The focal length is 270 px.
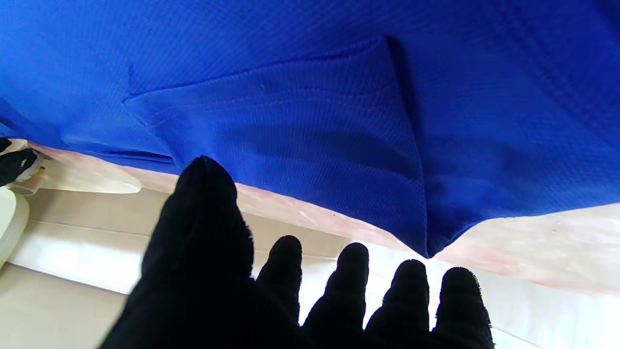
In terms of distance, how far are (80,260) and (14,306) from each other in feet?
0.385

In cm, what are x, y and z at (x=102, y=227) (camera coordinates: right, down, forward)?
(-32.1, 7.3, 40.1)

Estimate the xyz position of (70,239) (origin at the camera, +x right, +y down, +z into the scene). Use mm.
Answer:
(-379, 95, 408)

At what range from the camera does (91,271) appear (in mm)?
377

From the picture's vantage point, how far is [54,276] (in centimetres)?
39.7

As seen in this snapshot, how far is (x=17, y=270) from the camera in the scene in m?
0.419

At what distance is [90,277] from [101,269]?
2.3 cm

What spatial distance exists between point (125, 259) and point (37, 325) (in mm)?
154

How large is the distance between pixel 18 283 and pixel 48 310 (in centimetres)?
9.4

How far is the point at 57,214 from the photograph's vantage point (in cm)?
44.4

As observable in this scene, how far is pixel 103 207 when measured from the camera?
1.385 feet

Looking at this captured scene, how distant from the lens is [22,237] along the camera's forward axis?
45.0 centimetres

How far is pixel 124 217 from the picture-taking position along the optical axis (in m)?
0.400

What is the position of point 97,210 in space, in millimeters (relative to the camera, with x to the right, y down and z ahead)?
(-348, 50, 423)

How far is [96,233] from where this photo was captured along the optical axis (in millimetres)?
398

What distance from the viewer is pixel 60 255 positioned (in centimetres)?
40.4

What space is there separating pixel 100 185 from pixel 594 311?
2.140 feet
